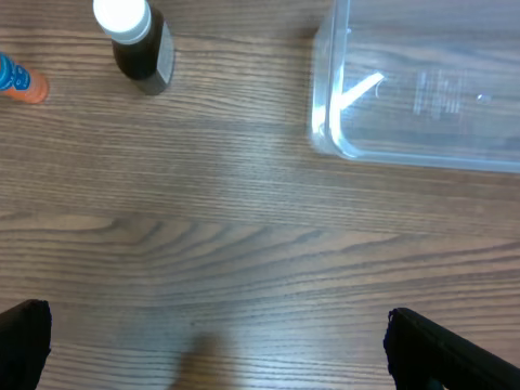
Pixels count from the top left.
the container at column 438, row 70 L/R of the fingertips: right
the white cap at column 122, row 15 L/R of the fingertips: left
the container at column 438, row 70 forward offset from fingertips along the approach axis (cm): 24.8
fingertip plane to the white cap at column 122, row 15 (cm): 15.0
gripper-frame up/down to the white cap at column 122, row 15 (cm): up 7.7
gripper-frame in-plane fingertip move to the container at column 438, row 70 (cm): right 19.1, then up 3.7
